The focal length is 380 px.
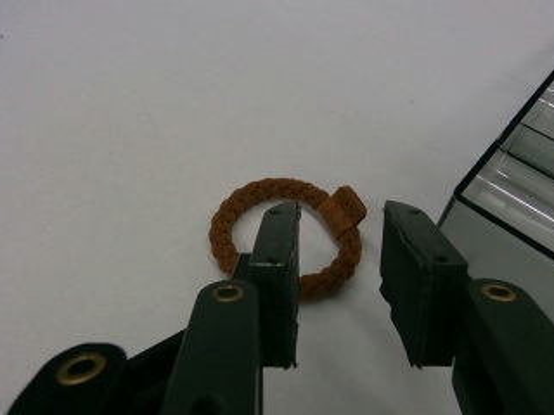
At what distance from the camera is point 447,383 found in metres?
0.110

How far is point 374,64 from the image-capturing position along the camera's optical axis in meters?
0.193

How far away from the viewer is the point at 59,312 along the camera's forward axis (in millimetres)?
134

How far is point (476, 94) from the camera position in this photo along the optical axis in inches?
6.94

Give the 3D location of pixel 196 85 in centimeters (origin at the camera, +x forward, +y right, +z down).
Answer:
(19.4, -4.0, -6.2)

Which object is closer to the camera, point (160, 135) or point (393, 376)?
point (393, 376)

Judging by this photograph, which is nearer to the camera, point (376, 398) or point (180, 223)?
point (376, 398)

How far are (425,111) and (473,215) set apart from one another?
0.059m

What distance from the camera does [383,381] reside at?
0.369ft

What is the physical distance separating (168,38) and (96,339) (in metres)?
0.165

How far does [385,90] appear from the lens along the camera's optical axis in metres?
0.182

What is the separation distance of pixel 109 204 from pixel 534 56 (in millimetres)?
221

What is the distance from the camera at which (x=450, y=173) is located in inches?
5.98

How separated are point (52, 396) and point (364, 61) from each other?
7.54 inches

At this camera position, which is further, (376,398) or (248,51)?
(248,51)

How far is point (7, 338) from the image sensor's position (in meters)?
0.131

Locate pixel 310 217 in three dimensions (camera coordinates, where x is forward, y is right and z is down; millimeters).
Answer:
(146, 13, 4)
